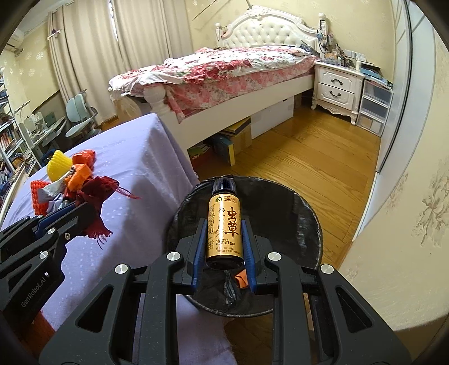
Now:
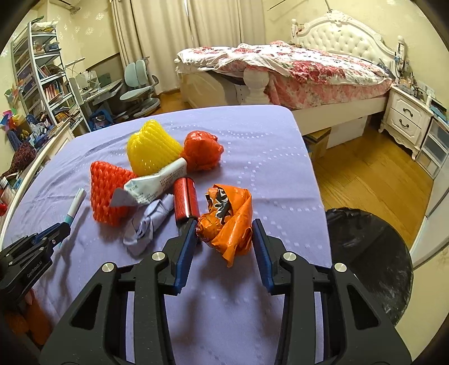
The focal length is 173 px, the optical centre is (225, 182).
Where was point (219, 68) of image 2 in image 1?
[131, 92]
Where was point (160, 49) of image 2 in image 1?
[95, 80]
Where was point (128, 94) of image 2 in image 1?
[73, 129]
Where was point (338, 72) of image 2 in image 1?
[241, 64]
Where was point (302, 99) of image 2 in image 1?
[207, 99]
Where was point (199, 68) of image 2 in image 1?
[121, 94]
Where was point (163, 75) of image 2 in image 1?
[101, 105]
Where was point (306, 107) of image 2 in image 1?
[213, 104]
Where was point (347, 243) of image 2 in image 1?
hidden
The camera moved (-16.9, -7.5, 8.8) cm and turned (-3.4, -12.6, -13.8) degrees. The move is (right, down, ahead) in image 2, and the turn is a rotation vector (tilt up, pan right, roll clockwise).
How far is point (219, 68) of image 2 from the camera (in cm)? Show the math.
In image 1: (131, 92)
Lens distortion: too large to triangulate
Depth by eye ≈ 65.4 cm
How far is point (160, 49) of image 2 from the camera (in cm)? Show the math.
In image 1: (95, 80)
Lens distortion: too large to triangulate
Depth by eye ≈ 191.0 cm
